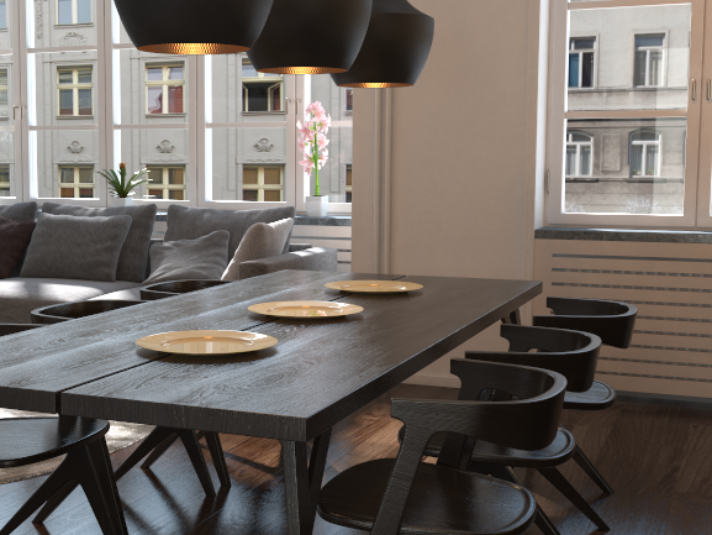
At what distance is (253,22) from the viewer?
2526mm

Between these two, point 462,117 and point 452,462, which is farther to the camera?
point 462,117

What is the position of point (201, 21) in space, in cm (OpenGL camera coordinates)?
(-35, 55, -244)

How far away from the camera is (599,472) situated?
3897 millimetres

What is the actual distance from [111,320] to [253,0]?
1118mm

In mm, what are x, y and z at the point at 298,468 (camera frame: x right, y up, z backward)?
(-114, -394, -2131)

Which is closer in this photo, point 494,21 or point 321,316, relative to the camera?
point 321,316

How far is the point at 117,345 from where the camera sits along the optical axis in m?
2.73

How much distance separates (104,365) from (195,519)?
3.82ft

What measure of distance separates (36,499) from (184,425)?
1299 mm

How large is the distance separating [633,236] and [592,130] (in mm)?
51677

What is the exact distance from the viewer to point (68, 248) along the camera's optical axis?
6406 millimetres

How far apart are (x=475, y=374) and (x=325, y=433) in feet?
1.63

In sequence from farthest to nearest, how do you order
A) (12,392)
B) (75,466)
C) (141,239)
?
(141,239) → (75,466) → (12,392)

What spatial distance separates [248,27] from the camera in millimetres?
2520

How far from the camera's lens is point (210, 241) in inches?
242

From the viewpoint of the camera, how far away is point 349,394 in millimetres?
2214

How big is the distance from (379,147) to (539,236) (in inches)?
36.1

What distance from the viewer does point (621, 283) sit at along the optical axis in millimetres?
5289

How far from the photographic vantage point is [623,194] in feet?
180

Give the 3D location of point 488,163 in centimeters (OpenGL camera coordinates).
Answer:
(64, 51, -545)

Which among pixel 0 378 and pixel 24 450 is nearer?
pixel 0 378

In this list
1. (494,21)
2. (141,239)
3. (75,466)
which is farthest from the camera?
(141,239)
